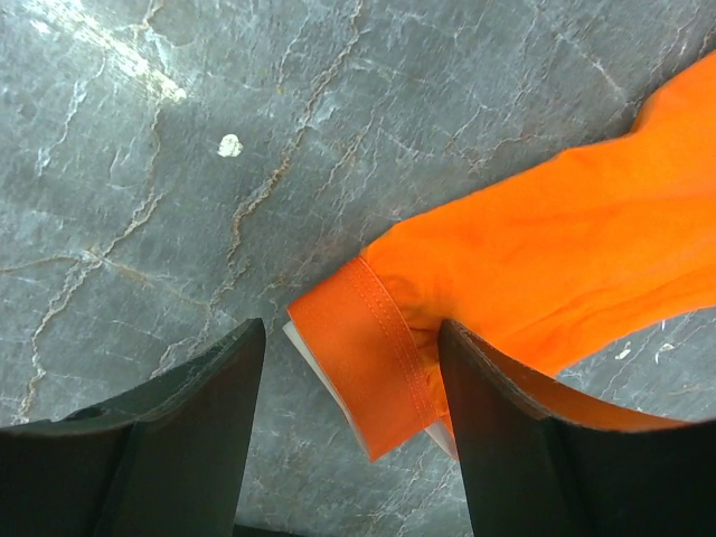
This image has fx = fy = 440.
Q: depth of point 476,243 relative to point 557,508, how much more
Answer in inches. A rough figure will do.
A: 3 inches.
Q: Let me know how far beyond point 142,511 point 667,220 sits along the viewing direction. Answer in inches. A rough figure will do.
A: 3 inches.
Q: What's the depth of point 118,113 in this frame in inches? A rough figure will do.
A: 5 inches.
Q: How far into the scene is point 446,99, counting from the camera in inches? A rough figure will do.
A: 5 inches.
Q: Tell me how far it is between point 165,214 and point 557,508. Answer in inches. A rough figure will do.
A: 5 inches.
